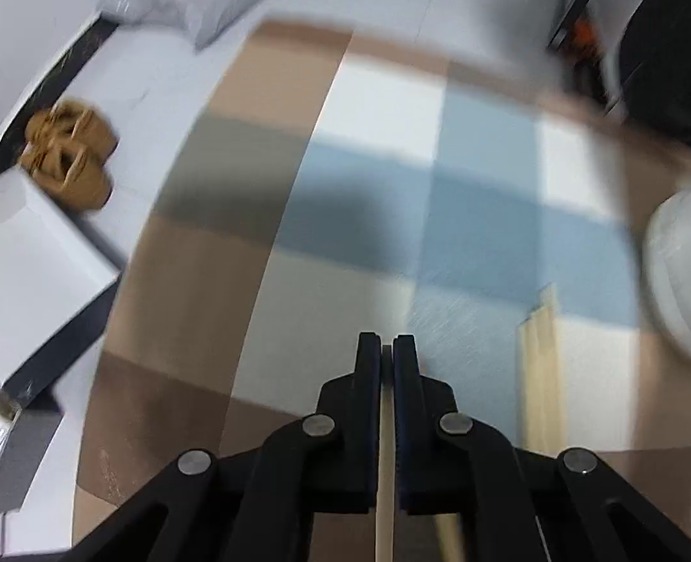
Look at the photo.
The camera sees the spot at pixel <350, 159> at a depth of 18.4 centimetres.
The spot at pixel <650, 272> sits 17.0 centimetres from the camera.
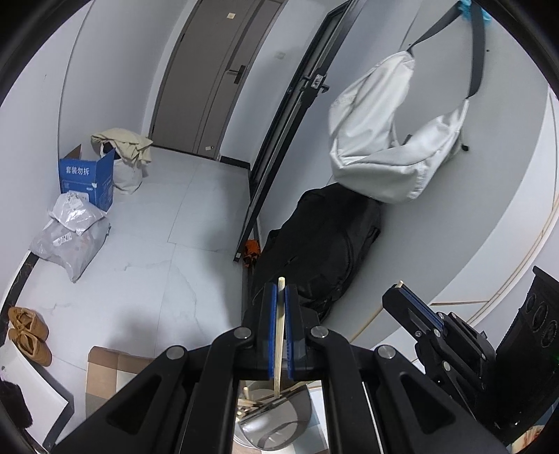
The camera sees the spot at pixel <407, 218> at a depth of 39.8 centimetres.
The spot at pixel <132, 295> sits 75.5 centimetres from the camera.
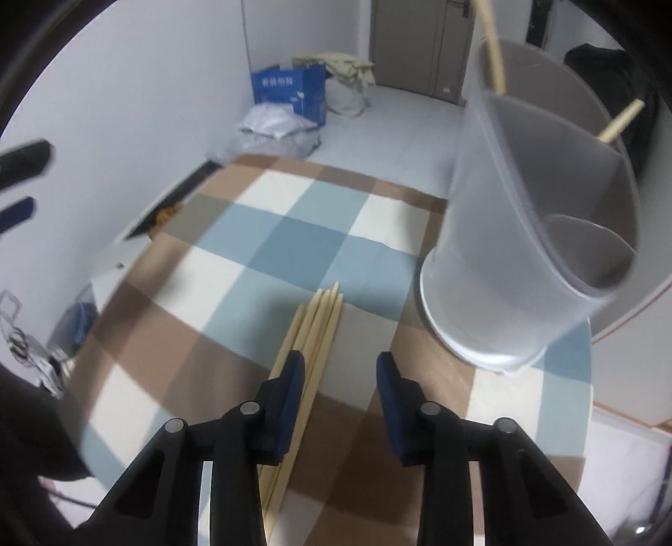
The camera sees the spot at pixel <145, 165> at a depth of 64.8 centimetres.
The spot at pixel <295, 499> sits 11.0 centimetres from the camera.
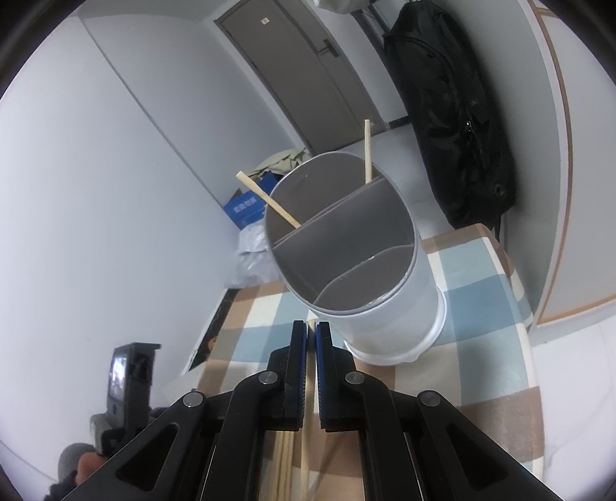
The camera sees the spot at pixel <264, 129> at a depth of 198.7 centimetres.
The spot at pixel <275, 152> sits 205.6 centimetres from the camera.
